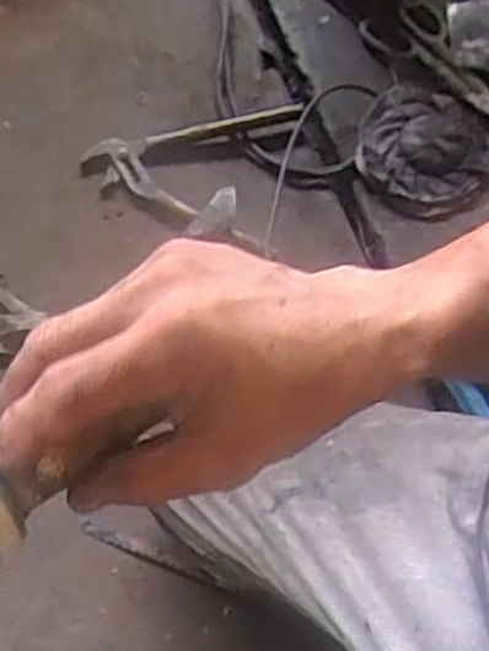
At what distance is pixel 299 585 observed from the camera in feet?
1.947

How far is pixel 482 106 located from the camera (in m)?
1.000

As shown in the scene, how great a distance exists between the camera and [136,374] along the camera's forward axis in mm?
258

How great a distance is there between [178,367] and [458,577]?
338 millimetres

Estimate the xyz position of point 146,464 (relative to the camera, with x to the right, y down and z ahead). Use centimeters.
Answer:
(-3.2, 4.6, 28.3)

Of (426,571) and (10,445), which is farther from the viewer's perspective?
(426,571)

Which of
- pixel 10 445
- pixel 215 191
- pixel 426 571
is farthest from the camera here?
pixel 215 191

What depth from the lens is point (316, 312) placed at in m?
0.289

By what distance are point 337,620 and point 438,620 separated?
75mm

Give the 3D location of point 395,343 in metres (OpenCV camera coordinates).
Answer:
(0.051, 0.007, 0.302)

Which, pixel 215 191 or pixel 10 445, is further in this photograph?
pixel 215 191

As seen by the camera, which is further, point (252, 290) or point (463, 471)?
point (463, 471)

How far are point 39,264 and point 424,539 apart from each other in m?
0.518

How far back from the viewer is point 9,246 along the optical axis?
2.947 ft

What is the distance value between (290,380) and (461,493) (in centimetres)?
34.4

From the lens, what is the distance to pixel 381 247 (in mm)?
924

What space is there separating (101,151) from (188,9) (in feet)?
0.779

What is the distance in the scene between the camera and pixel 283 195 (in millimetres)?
940

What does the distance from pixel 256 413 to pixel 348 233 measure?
666 millimetres

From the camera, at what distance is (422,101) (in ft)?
3.268

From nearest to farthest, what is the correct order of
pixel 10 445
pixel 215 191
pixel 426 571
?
pixel 10 445, pixel 426 571, pixel 215 191

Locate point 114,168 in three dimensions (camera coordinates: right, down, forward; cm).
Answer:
(-14.1, -16.6, 94.6)

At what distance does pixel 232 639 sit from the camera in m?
0.754
